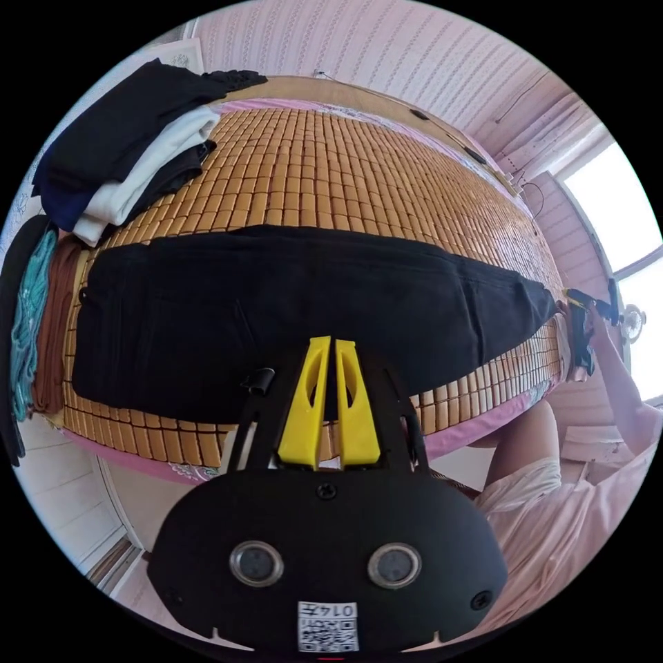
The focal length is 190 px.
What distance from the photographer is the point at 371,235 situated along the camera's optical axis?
25.4 cm

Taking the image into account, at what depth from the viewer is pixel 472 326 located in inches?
10.51

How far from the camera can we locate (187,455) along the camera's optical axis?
0.506 ft

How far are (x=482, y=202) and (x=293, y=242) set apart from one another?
66.4 centimetres

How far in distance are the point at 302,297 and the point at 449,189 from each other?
0.532 meters

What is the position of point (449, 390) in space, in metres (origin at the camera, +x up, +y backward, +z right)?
(-0.074, -0.241, 0.165)

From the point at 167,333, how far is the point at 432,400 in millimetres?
329

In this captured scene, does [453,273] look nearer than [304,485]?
No

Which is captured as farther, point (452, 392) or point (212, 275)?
point (452, 392)

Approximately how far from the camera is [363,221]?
10.60 inches

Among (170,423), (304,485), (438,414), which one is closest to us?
(304,485)

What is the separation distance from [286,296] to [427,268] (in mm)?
206

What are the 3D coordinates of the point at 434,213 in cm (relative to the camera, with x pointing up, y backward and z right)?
(26.2, -32.9, 21.4)

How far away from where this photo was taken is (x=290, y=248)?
8.51 inches

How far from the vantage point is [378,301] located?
0.235 metres

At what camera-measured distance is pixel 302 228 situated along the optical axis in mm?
227

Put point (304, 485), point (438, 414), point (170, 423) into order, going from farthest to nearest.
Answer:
point (438, 414) → point (170, 423) → point (304, 485)

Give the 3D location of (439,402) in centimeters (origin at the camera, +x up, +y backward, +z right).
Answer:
(-8.8, -23.5, 14.6)

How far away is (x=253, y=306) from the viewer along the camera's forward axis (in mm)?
194

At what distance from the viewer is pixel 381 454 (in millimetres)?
62

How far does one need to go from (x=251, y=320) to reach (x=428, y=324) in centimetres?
21.7

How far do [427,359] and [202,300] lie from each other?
0.278 m
